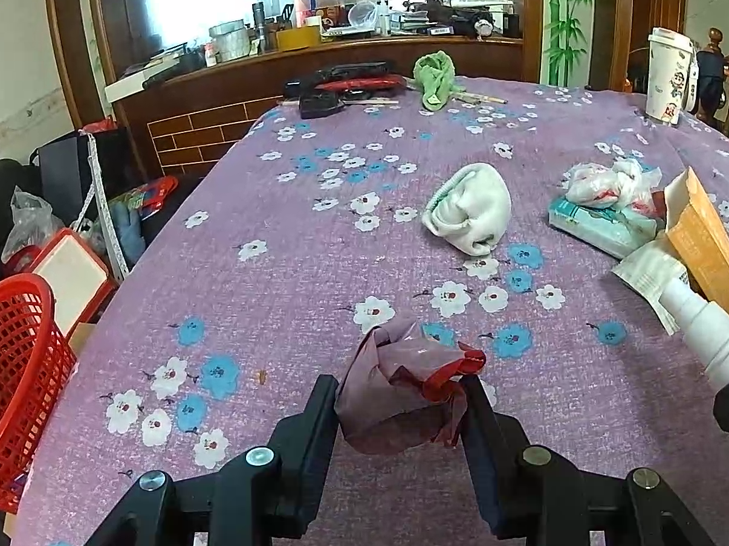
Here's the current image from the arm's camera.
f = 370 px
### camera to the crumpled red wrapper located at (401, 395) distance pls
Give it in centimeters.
8.9 cm

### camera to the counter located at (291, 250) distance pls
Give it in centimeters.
25.2 cm

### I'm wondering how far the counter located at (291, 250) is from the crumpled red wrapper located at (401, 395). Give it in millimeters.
188 mm

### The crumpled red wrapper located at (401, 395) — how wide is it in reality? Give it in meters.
0.035 m

